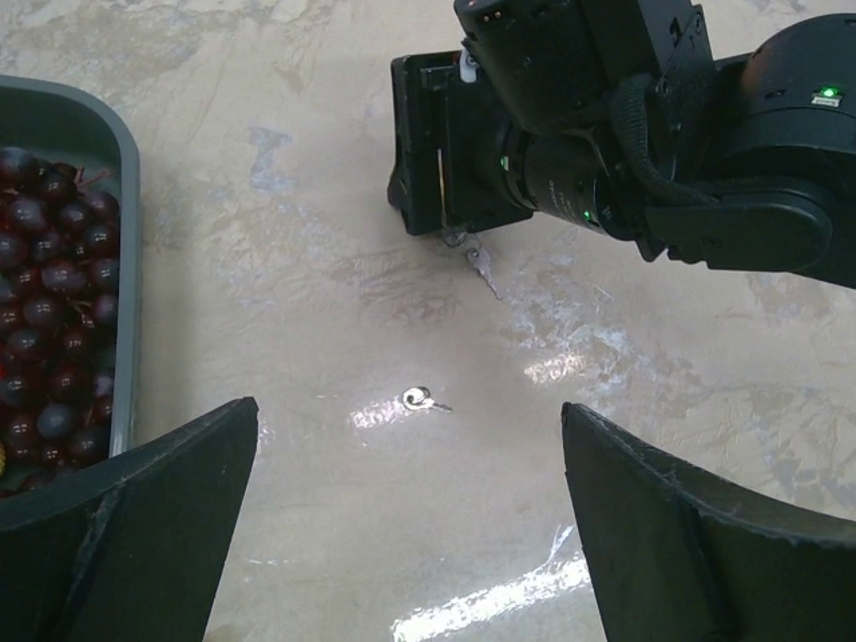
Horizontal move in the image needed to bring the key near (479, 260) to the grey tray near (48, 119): left.
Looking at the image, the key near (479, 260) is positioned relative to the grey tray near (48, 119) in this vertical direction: down.
